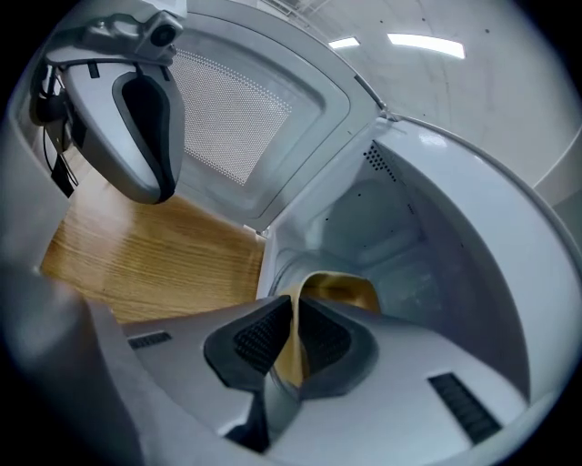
From the lens, point column 309, row 154 is about 134 mm away.
The z-distance from the camera to point column 246, row 263 is 208 mm.
Subtracting the depth of point column 266, row 113 from that of point column 305, row 260 gives 100 mm.
The distance between the lens and point column 404, row 192 is 146 mm.
From the lens, point column 366, row 223 is about 222 mm away.
